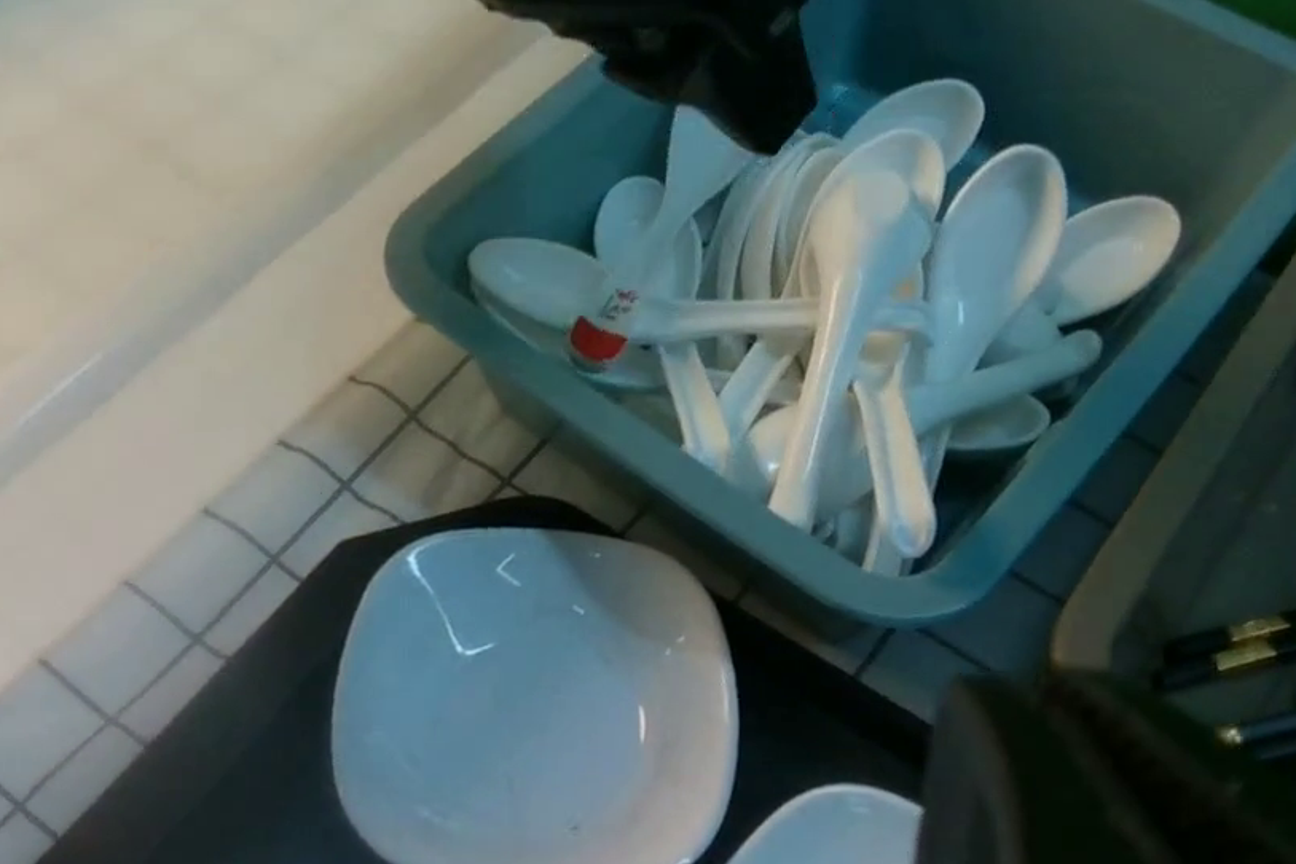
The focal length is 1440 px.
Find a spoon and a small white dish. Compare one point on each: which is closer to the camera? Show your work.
Spoon: pixel (627, 209), depth ≈ 55.7 cm
Small white dish: pixel (534, 692), depth ≈ 48.1 cm
Compare the depths: 48.1 < 55.7
Closer: small white dish
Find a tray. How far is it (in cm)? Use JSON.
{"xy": [216, 815], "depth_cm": 45.3}
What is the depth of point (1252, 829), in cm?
8.6
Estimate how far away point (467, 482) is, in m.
0.537
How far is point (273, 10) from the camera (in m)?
0.701
